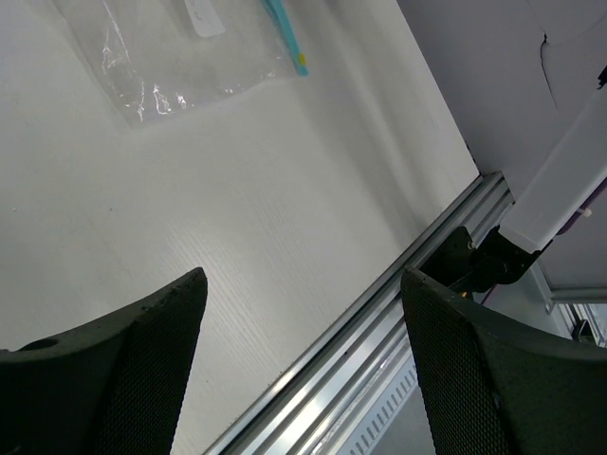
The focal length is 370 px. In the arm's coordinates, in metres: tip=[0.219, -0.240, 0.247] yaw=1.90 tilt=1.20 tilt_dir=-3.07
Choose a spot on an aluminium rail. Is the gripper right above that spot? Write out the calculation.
Aluminium rail: pixel (379, 332)
Where the gripper would land: (159, 295)
Offset right in the picture ≈ 0.286 m
Offset up in the picture ≈ -0.039 m
Picture right, in the arm's axes = (cos(yaw), sin(yaw)) = (cos(1.90), sin(1.90)) = (-0.323, 0.946)
Picture up, in the arm's axes = (-sin(yaw), cos(yaw)) = (-0.946, -0.323)
Move = offset right × picture right + offset up × picture up = 0.286 × (-0.323, 0.946) + (-0.039) × (-0.946, -0.323) = (-0.055, 0.283) m
New position = tip + move = (0.219, -0.240) + (-0.055, 0.283) = (0.164, 0.043) m
Distance to move = √((-0.055)² + 0.283²) = 0.288 m
Lined up (within 0.02 m)? 0.288 ≥ 0.02, so no
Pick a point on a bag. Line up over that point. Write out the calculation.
Bag: pixel (180, 58)
Where the gripper would land: (159, 295)
Offset right in the picture ≈ 0.000 m
Offset up in the picture ≈ 0.250 m
Picture right, in the arm's axes = (cos(yaw), sin(yaw)) = (cos(1.90), sin(1.90)) = (-0.323, 0.946)
Picture up, in the arm's axes = (-sin(yaw), cos(yaw)) = (-0.946, -0.323)
Move = offset right × picture right + offset up × picture up = 0.000 × (-0.323, 0.946) + 0.250 × (-0.946, -0.323) = (-0.236, -0.081) m
New position = tip + move = (0.219, -0.240) + (-0.236, -0.081) = (-0.017, -0.321) m
Distance to move = √((-0.236)² + (-0.081)²) = 0.250 m
Lined up before moving (within 0.02 m)? 0.250 ≥ 0.02, so no
